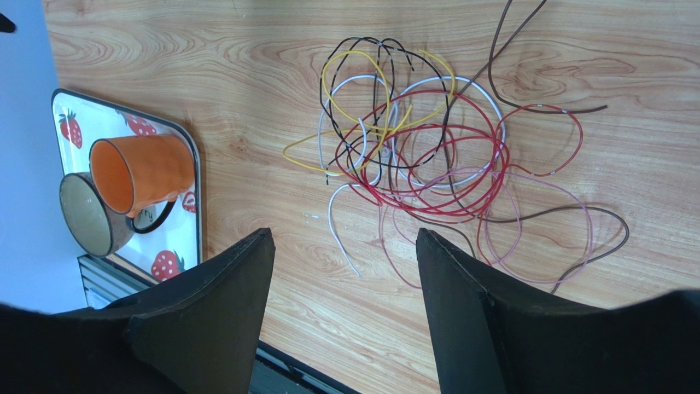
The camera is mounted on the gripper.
left/right distance from the fingertips to the orange cup at (142,164)
=> left: 0.229 m
How far ahead, along the approach direction, is the orange cup at (142,164) from the gripper fingers?
=> 0.195 m
